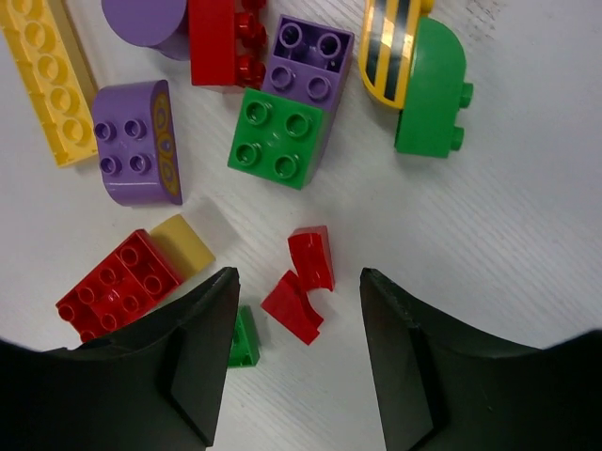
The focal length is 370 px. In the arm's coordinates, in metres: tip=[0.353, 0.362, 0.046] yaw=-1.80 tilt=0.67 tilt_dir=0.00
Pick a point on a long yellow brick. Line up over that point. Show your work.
Long yellow brick: pixel (45, 80)
Going straight down, the gripper lands at: (308, 257)
Gap right in the image: about -0.132 m
Gap up in the image: about 0.085 m
Image right, in the arm's axes = (cos(yaw), sin(yaw)) = (cos(-1.80), sin(-1.80)) = (-0.227, -0.974)
Image up, in the arm's axes = (-sin(yaw), cos(yaw)) = (0.974, -0.227)
Move = gap right * image right + gap up * image up = -0.132 * (-0.227, -0.974) + 0.085 * (0.974, -0.227) = (0.113, 0.109) m
New position = tip + move = (0.353, 0.362) + (0.113, 0.109) = (0.466, 0.471) m
Distance to move = sqrt(0.113^2 + 0.109^2) = 0.157 m
Lined up to begin with (within 0.02 m)? 0.157 >= 0.02, so no
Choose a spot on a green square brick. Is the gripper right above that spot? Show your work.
Green square brick: pixel (278, 138)
Going straight down, the gripper lands at: (308, 257)
Gap right in the image: about -0.005 m
Gap up in the image: about 0.054 m
Image right, in the arm's axes = (cos(yaw), sin(yaw)) = (cos(-1.80), sin(-1.80)) = (-0.227, -0.974)
Image up, in the arm's axes = (-sin(yaw), cos(yaw)) = (0.974, -0.227)
Move = gap right * image right + gap up * image up = -0.005 * (-0.227, -0.974) + 0.054 * (0.974, -0.227) = (0.054, -0.007) m
New position = tip + move = (0.353, 0.362) + (0.054, -0.007) = (0.407, 0.355) m
Distance to move = sqrt(0.054^2 + (-0.007)^2) = 0.054 m
Lined up (within 0.02 m)? 0.054 >= 0.02, so no
